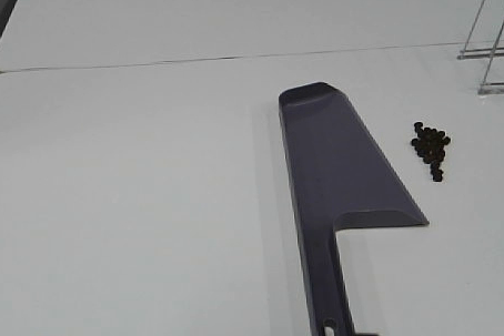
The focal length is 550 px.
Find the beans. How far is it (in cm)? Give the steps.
Position in the image: (432, 148)
Edges: (413, 148), (445, 155)
Apparent span = sqrt((445 - 413)**2 + (155 - 148)**2) = 33 px
Physical span ~ 3.0 cm
Depth = focal length * physical span / apparent span = 550 * 3.0 / 33 = 50.0 cm
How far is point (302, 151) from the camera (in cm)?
54.4
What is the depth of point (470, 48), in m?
0.653
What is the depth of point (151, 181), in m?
0.526
